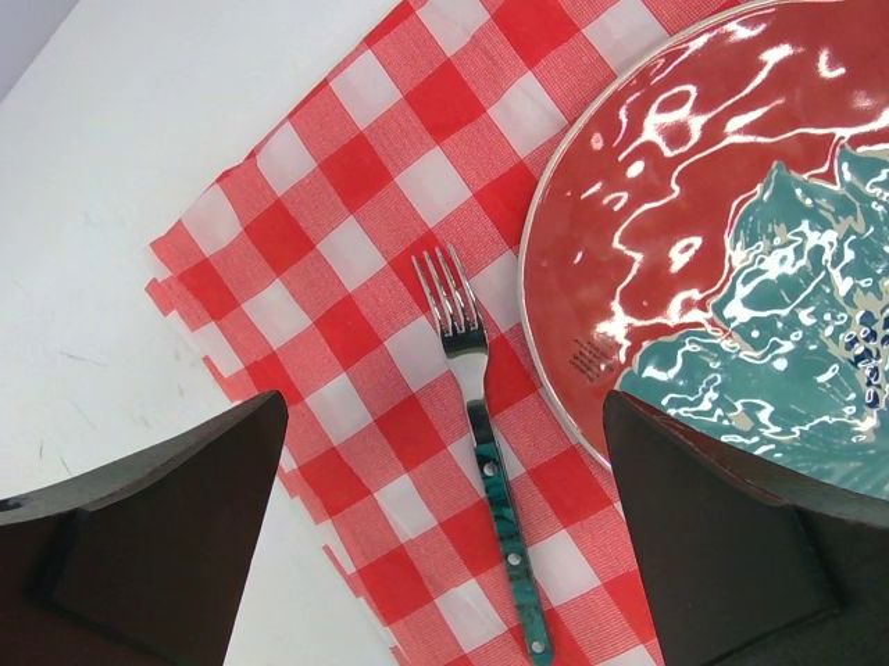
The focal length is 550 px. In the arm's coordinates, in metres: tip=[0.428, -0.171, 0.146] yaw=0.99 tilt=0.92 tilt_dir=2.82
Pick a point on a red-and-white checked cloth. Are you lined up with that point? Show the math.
Red-and-white checked cloth: at (418, 149)
Where the gripper would land, going straight down: (525, 376)
Error right in the image ≈ -0.054 m
Error up in the image ≈ 0.114 m
Image right, in the arm's axes = (cos(yaw), sin(yaw)) = (cos(0.99), sin(0.99)) = (0.549, 0.836)
Image up, in the arm's axes = (-sin(yaw), cos(yaw)) = (-0.836, 0.549)
Move = error right × image right + error up × image up = -0.054 × (0.549, 0.836) + 0.114 × (-0.836, 0.549) = (-0.125, 0.017) m
Target = tip + move = (0.428, -0.171) + (-0.125, 0.017) = (0.303, -0.154) m
Length of the move = √((-0.125)² + 0.017²) = 0.126 m
Lined up (within 0.02 m)? 0.126 ≥ 0.02, so no
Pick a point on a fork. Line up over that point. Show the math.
Fork: at (454, 311)
Where the gripper would land, going straight down: (525, 376)
Error right in the image ≈ -0.036 m
Error up in the image ≈ 0.031 m
Image right, in the arm's axes = (cos(yaw), sin(yaw)) = (cos(0.99), sin(0.99)) = (0.549, 0.836)
Image up, in the arm's axes = (-sin(yaw), cos(yaw)) = (-0.836, 0.549)
Move = error right × image right + error up × image up = -0.036 × (0.549, 0.836) + 0.031 × (-0.836, 0.549) = (-0.046, -0.013) m
Target = tip + move = (0.428, -0.171) + (-0.046, -0.013) = (0.382, -0.184) m
Length of the move = √((-0.046)² + (-0.013)²) = 0.048 m
Already lined up (within 0.02 m)? 0.048 ≥ 0.02, so no
